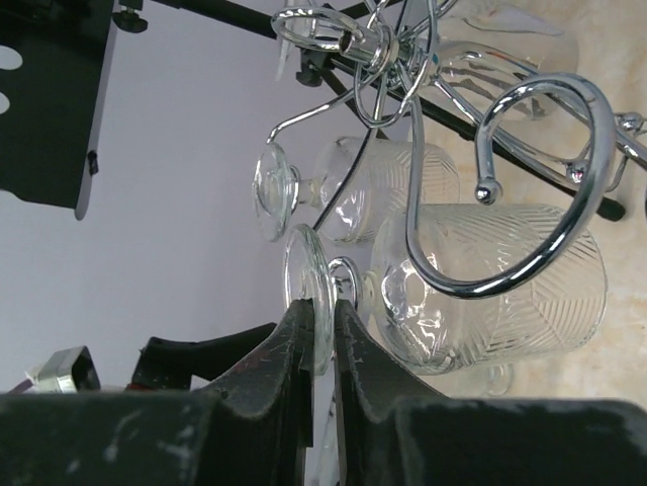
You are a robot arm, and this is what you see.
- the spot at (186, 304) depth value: 71 centimetres
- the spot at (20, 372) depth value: 63 centimetres
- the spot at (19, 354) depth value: 63 centimetres
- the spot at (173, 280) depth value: 69 centimetres
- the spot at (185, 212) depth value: 68 centimetres
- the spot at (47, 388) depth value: 30 centimetres
